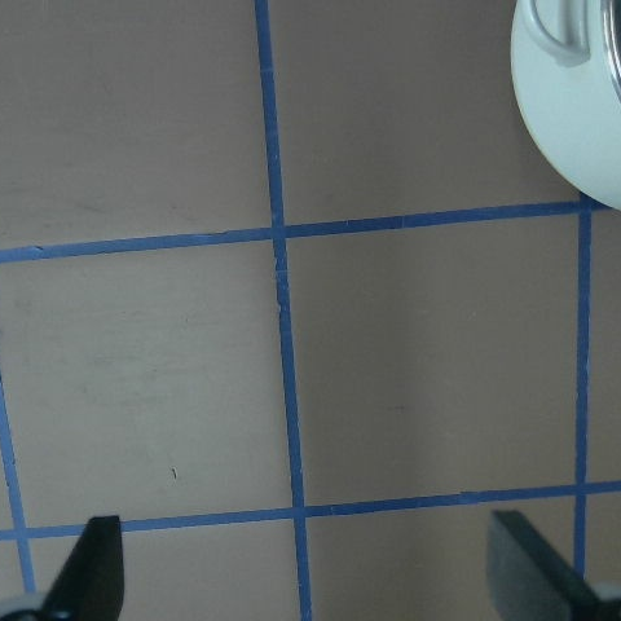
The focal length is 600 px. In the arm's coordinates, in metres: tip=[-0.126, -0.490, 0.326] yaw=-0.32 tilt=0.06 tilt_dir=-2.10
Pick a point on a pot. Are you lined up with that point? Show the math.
Pot: pixel (590, 115)
Going straight down, the gripper lands at: (273, 319)
Offset right in the picture ≈ 0.187 m
Offset up in the picture ≈ 0.141 m
Picture right, in the arm's axes = (cos(yaw), sin(yaw)) = (cos(-0.32), sin(-0.32)) = (0.949, -0.315)
Picture up, in the arm's axes = (-sin(yaw), cos(yaw)) = (0.315, 0.949)
Move = offset right × picture right + offset up × picture up = 0.187 × (0.949, -0.315) + 0.141 × (0.315, 0.949) = (0.222, 0.075) m
New position = tip + move = (-0.126, -0.490) + (0.222, 0.075) = (0.096, -0.415) m
Length of the move = √(0.222² + 0.075²) = 0.234 m
Lined up (within 0.02 m)? 0.234 ≥ 0.02, so no
